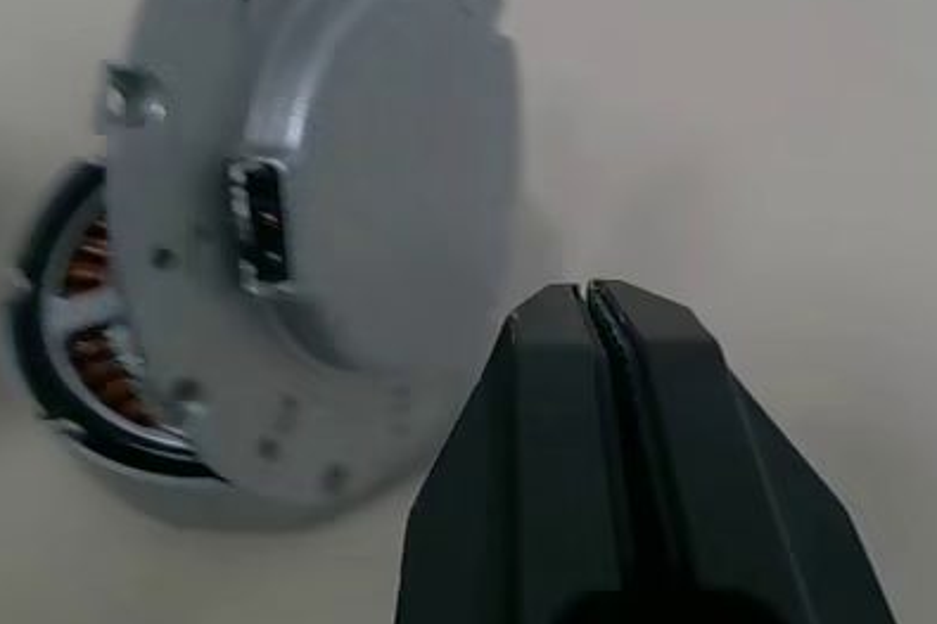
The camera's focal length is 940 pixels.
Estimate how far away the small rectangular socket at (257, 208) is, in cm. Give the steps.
Real span ≈ 1.6 cm
Endpoints: (253, 161), (265, 286)
Span in pixels = √((265 − 253)² + (286 − 161)²) = 126 px
Depth = focal length × real span / span in pixels = 940 × 1.6 / 126 = 11.9 cm
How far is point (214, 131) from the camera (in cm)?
11.7
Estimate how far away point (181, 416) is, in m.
0.118
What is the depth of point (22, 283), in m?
0.185
